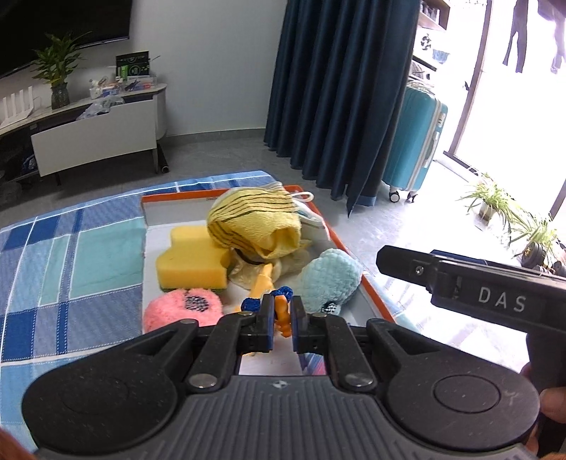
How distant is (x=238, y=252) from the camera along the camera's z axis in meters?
0.241

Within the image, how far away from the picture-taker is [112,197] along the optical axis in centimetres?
37.8

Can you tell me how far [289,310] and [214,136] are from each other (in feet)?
5.435

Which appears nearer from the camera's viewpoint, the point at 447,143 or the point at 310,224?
the point at 310,224

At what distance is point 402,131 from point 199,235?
119.6cm

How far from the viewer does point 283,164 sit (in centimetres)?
143.3

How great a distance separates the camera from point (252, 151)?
1518 millimetres

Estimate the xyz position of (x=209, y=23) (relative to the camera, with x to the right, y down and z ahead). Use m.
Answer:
(-0.406, -1.197, 1.050)

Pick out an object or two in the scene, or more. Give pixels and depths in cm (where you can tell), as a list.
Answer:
- teal plush (328,279)
- pink plush (180,307): 18.3 cm
- teal suitcase (413,141): 106.4 cm
- yellow striped cloth (255,219): 21.7 cm
- blue checked cloth (71,265): 25.7 cm
- yellow sponge (191,258): 22.0 cm

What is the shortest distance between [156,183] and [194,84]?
2.164 feet

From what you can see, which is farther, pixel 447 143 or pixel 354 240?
pixel 447 143

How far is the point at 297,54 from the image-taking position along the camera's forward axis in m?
1.127

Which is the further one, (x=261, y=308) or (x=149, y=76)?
(x=149, y=76)

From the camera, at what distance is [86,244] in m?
0.288

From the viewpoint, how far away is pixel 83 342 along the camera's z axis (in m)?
0.191

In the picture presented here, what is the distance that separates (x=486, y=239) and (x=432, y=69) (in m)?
1.270

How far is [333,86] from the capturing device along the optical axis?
40.29 inches

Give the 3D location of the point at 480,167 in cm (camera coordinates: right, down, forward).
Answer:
(178.4, -66.3, 182.9)
